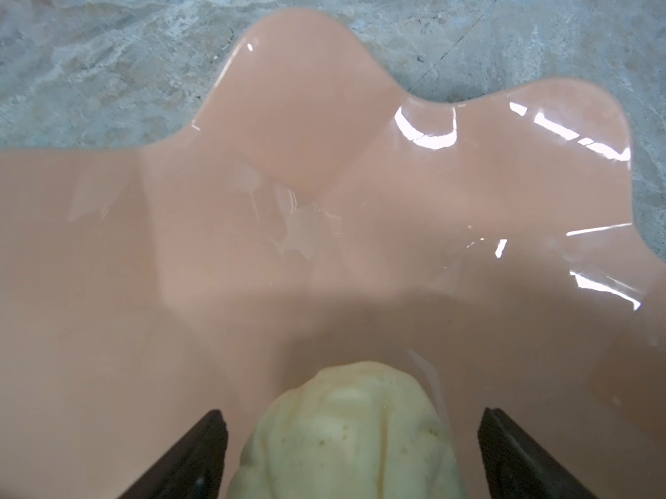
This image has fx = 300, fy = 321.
### Looking at the picture, is the salmon-pink fruit bowl at (329,201) down or up from the beige bumpy fruit at (347,453)? Just say which.
up

### Compared with the beige bumpy fruit at (347,453), is the salmon-pink fruit bowl at (329,201) closer to the camera or farther from it?
farther

